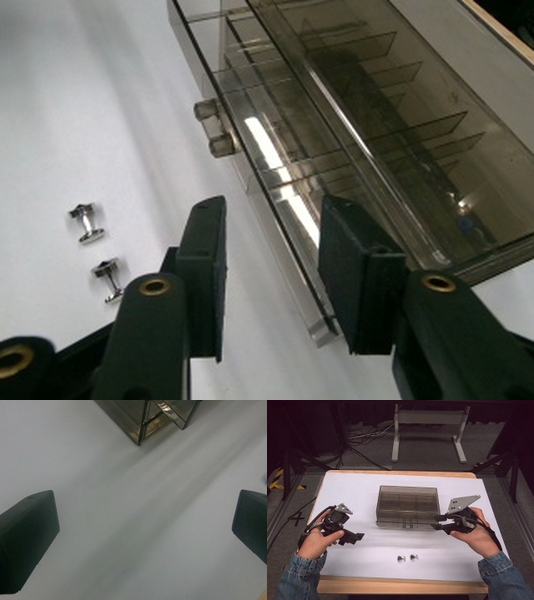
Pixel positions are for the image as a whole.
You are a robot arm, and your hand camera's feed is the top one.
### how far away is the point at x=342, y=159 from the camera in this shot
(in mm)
~176mm

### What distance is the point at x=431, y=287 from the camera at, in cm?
~7.0cm

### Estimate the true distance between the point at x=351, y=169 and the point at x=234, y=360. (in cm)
~12.9cm

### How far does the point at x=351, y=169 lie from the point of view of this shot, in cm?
~17.4cm

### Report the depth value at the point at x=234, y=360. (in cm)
~21.1cm

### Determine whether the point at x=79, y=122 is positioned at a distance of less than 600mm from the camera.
yes

